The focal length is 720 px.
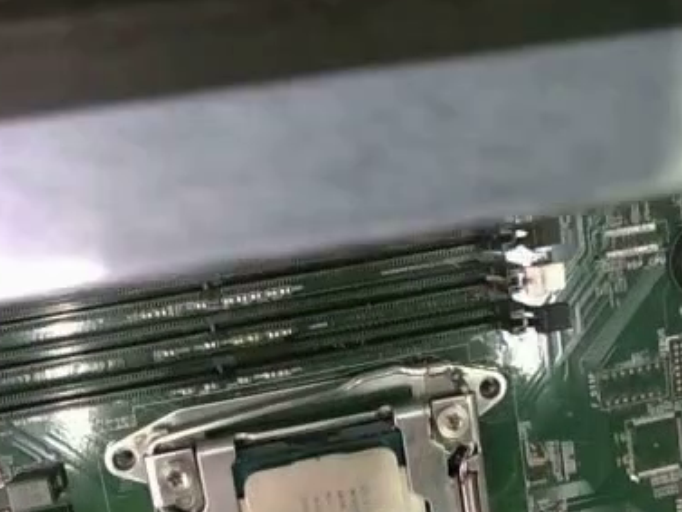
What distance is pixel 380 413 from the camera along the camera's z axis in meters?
0.179

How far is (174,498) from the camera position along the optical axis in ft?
0.572

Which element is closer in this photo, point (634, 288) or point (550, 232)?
point (550, 232)

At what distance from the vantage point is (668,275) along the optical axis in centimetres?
19.4

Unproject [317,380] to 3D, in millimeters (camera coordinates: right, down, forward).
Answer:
(-6, 32, 181)

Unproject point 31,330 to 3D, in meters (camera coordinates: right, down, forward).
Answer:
(-0.074, 0.018, 0.171)

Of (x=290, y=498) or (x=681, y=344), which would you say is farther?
(x=681, y=344)

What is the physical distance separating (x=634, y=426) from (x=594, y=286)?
0.041 metres

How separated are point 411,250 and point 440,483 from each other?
6.0 centimetres

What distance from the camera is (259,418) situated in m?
0.179

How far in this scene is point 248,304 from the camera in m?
0.177

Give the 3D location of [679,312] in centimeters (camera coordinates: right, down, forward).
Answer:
(9.3, 1.5, 19.5)

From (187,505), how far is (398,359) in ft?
0.212

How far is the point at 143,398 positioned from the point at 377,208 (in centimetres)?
10.3

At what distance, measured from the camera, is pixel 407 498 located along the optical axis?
0.181 metres

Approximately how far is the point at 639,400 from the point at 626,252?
4.2 cm

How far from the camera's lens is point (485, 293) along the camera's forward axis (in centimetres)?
18.4

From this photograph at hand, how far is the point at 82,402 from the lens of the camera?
17.4 cm

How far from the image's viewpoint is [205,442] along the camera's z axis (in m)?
0.175

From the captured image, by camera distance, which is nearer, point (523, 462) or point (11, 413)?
point (11, 413)
